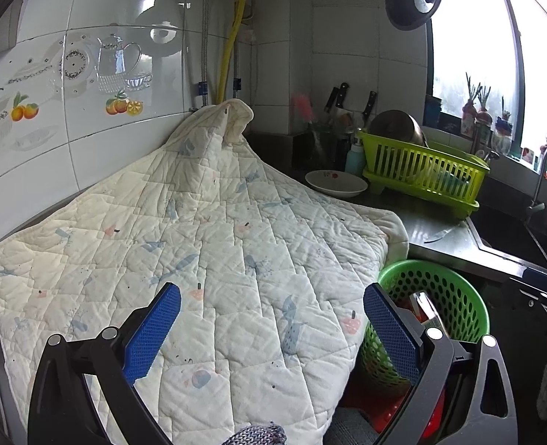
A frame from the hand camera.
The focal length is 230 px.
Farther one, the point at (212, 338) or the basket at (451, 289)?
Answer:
the basket at (451, 289)
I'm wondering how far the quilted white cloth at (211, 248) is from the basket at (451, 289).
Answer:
about 518mm
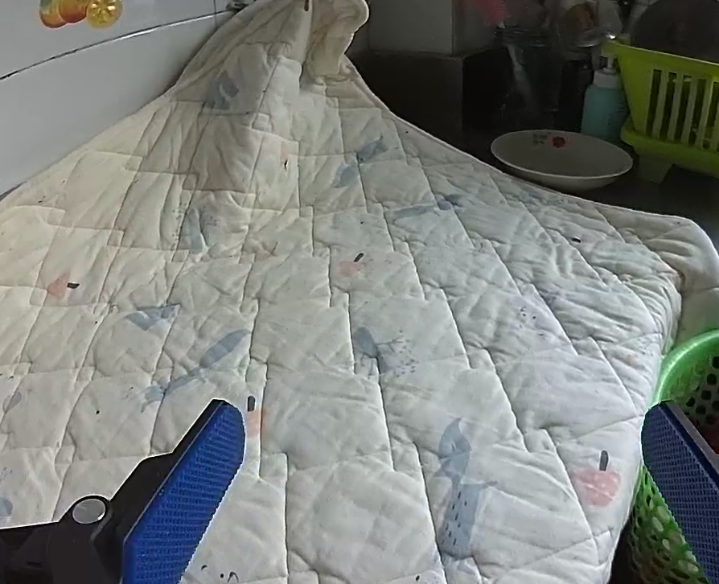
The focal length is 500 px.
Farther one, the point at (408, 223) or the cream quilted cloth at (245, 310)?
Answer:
the point at (408, 223)
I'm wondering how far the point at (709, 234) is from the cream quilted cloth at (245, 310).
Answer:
about 484mm
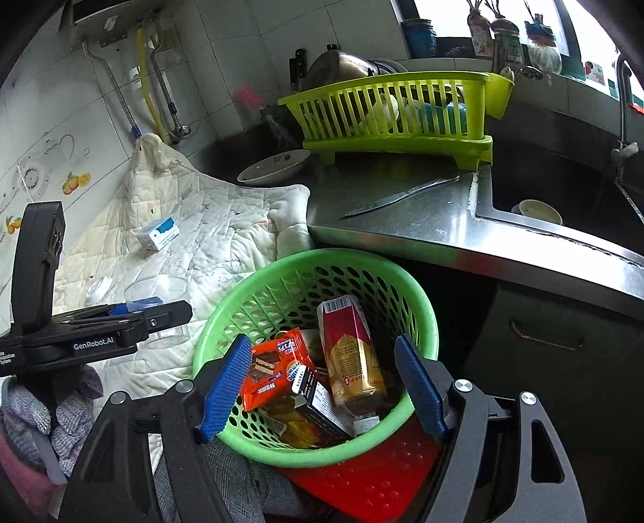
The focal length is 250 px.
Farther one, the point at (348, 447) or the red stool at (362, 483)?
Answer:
the red stool at (362, 483)
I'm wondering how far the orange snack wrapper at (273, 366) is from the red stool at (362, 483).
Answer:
about 257mm
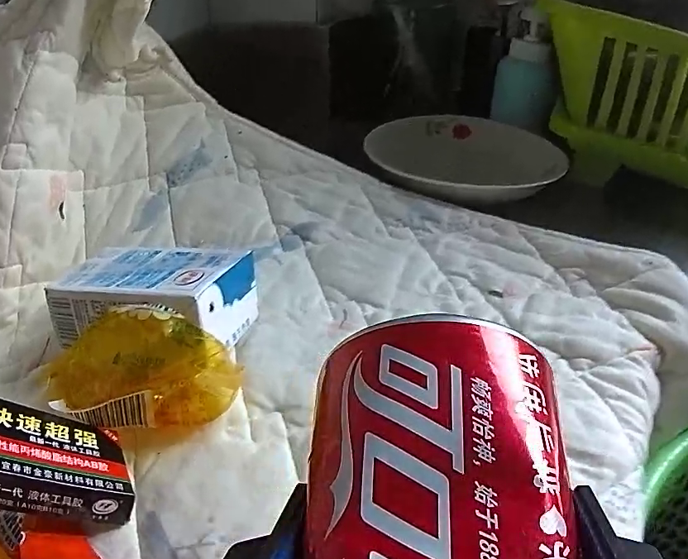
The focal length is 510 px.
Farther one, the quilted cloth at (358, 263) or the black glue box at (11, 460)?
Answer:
the quilted cloth
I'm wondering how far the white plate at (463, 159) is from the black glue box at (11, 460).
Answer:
about 452mm
